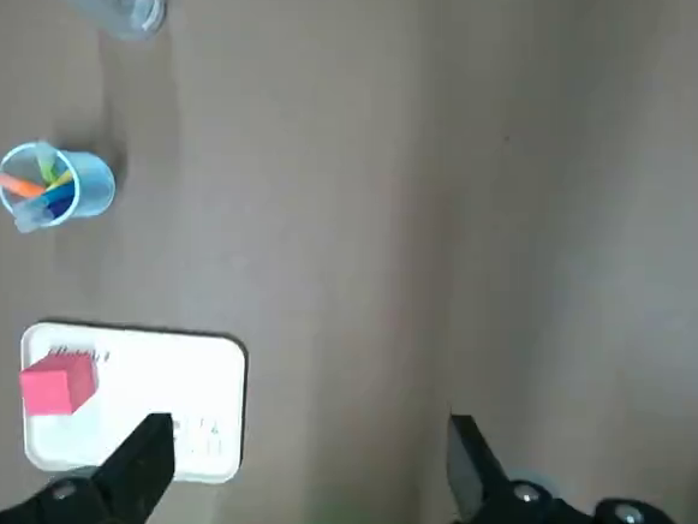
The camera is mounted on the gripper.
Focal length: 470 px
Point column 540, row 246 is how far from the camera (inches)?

24.9 inches

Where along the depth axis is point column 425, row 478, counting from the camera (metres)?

0.688 metres

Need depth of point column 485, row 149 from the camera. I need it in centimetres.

60.7 centimetres

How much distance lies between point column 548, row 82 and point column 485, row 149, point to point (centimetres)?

11.2 centimetres

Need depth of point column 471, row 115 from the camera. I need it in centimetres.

59.9 centimetres

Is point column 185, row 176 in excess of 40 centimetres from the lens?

Yes

